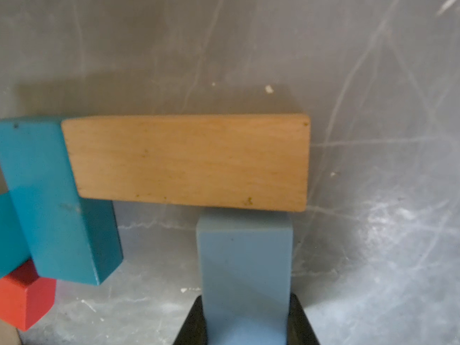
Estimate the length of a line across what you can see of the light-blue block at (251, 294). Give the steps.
True span ≈ 2.8 cm
Edges: (202, 294), (289, 294)
Apparent span = 289 - 202 = 87 px
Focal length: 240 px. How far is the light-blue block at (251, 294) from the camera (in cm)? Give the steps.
Depth = focal length · true span / apparent span = 240 · 2.8 / 87 = 7.7 cm
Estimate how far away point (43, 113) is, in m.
0.09
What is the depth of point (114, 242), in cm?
9.7
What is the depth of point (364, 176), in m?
0.07
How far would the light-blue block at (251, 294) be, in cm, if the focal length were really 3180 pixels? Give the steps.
Depth = focal length · true span / apparent span = 3180 · 2.8 / 87 = 102.3 cm
